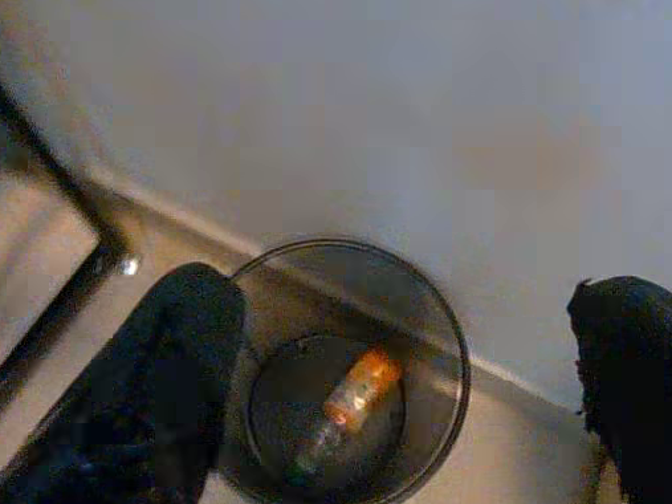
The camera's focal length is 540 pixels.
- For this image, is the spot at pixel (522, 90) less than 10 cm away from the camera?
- no
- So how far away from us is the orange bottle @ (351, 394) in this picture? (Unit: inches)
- Maybe 26.2 in.
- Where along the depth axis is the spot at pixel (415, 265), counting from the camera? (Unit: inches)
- Estimated at 19.3 in.
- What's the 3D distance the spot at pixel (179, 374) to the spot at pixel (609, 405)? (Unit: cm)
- Looks like 6.6 cm.
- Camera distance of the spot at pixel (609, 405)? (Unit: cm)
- Approximately 8.4 cm.
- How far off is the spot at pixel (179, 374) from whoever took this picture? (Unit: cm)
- Close to 7.4 cm.
